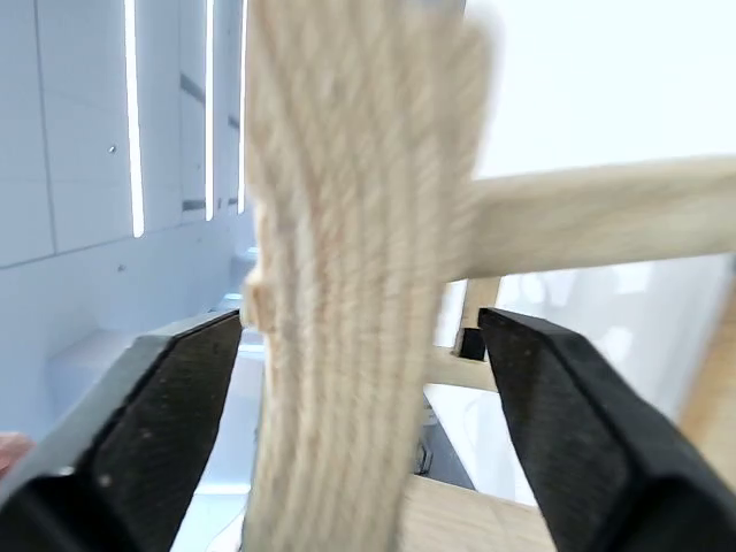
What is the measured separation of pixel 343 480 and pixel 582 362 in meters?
0.054

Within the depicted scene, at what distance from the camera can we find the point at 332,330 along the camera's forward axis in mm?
72

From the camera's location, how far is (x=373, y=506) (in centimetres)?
7.6

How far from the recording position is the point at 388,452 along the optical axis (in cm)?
7.5

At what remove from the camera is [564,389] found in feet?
0.210

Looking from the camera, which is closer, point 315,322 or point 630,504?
point 630,504

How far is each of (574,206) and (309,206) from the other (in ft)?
0.185

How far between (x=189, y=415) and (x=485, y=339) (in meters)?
0.079

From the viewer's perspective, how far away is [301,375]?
0.244 feet

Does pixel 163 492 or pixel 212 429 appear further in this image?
pixel 212 429

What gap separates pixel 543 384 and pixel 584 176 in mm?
45

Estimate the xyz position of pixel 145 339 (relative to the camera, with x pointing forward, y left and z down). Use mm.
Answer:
(73, 46, 9)

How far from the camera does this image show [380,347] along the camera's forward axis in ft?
0.239

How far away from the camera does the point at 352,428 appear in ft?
0.246

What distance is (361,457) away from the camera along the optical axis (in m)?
0.075

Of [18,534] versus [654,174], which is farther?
[654,174]

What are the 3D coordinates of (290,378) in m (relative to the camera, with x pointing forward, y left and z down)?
(0.075, 0.016, 0.017)

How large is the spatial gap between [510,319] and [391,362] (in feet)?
0.117

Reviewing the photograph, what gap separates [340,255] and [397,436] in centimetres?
4.0

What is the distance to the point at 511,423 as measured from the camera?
0.275 ft

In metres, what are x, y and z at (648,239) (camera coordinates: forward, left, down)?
(0.081, -0.066, -0.014)
